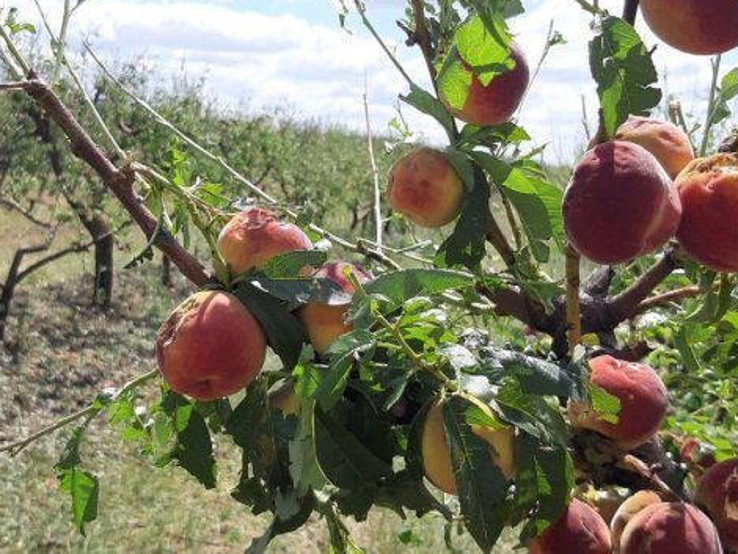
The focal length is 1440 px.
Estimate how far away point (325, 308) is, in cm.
81.8
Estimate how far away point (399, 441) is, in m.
0.83
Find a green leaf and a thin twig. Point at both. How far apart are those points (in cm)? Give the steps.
Green leaf: pixel (622, 72), depth: about 74.3 cm
Thin twig: pixel (372, 167), depth: about 103.9 cm
Difference in the image plane: about 11.9 cm
Depth difference = 103.9 - 74.3 = 29.6 cm
Distance = sqrt(difference in the image plane^2 + depth difference^2) = sqrt(11.9^2 + 29.6^2) = 31.9 cm
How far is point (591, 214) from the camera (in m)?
0.76
